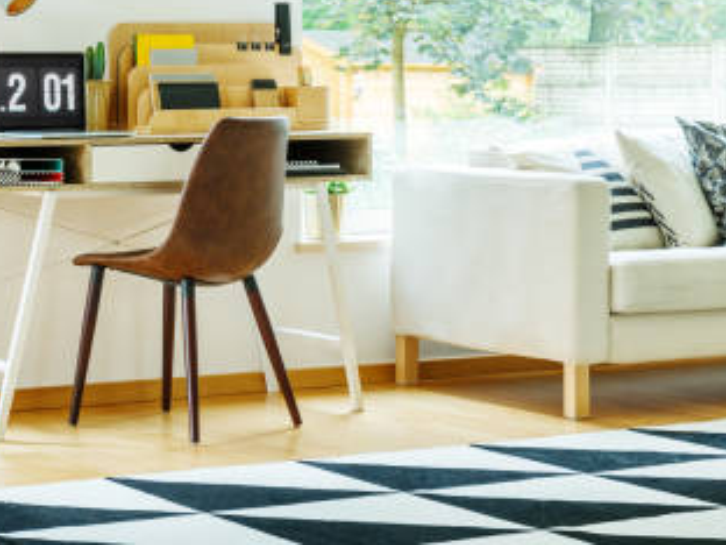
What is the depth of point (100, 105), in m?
4.984
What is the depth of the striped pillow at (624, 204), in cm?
549.2
